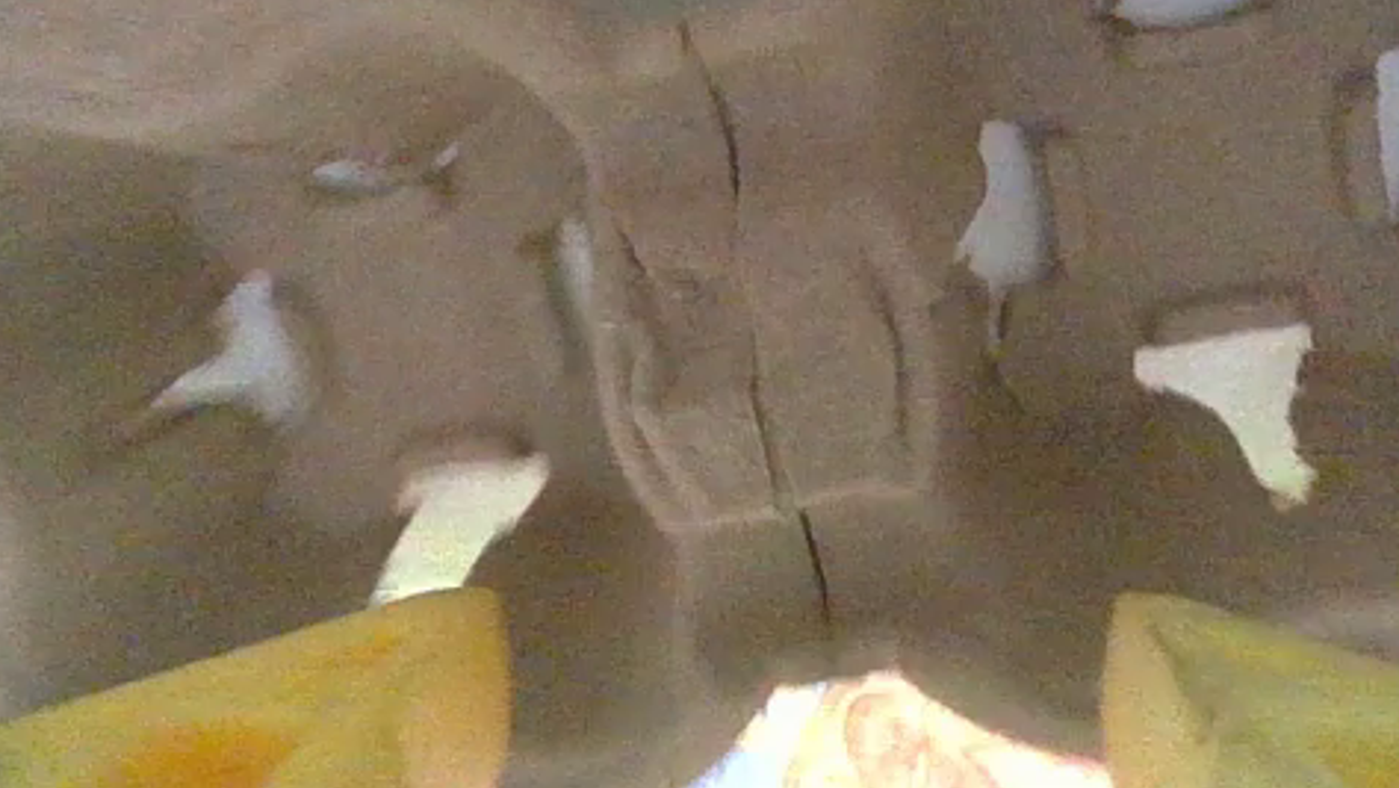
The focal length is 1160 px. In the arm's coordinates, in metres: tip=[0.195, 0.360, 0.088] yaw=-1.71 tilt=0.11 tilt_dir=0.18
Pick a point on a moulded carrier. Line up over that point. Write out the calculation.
Moulded carrier: at (830, 293)
Going straight down, the gripper lands at: (819, 469)
Gap right in the picture ≈ 0.001 m
Gap up in the picture ≈ 0.018 m
Picture right, in the arm's axes = (cos(yaw), sin(yaw)) = (cos(-1.71), sin(-1.71)) = (-0.139, -0.990)
Picture up, in the arm's axes = (-sin(yaw), cos(yaw)) = (0.990, -0.139)
Move = gap right × picture right + gap up × picture up = 0.001 × (-0.139, -0.990) + 0.018 × (0.990, -0.139) = (0.018, -0.003) m
Target = tip + move = (0.195, 0.360) + (0.018, -0.003) = (0.213, 0.357) m
Length of the move = √(0.018² + (-0.003)²) = 0.018 m
Lined up to begin with (within 0.02 m)? 0.018 < 0.02, so yes
